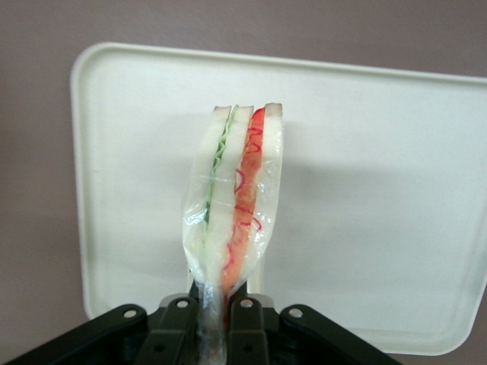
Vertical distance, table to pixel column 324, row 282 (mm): 0
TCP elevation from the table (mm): 113
